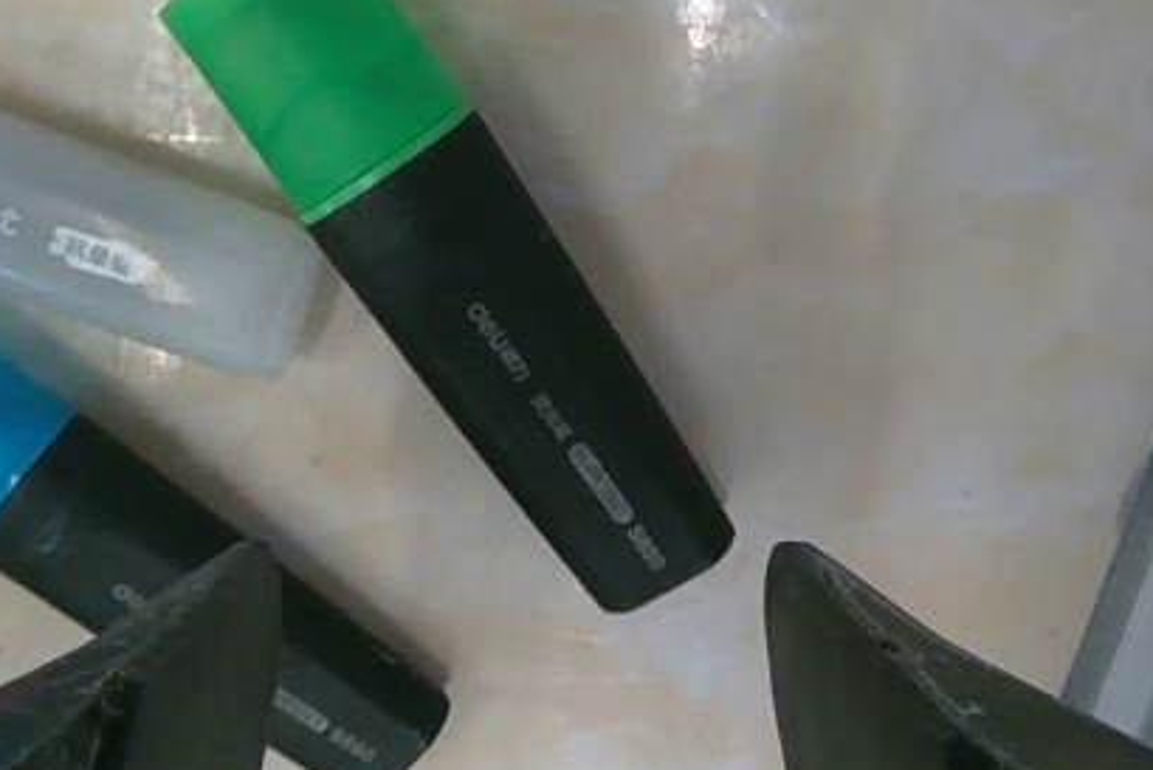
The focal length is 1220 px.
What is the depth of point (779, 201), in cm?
17.4
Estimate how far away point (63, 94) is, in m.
0.169
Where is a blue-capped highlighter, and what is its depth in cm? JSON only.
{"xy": [57, 506], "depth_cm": 17.4}
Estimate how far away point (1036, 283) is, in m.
0.177
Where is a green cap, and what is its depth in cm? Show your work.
Pixel: (339, 97)
Endpoints: (235, 117), (393, 3)
Span in the image = √((393 - 235)² + (117 - 3)²) = 195 px
Actual span ≈ 2.5 cm
Depth = focal length · actual span / span in the image = 1220 · 2.5 / 195 = 15.6 cm
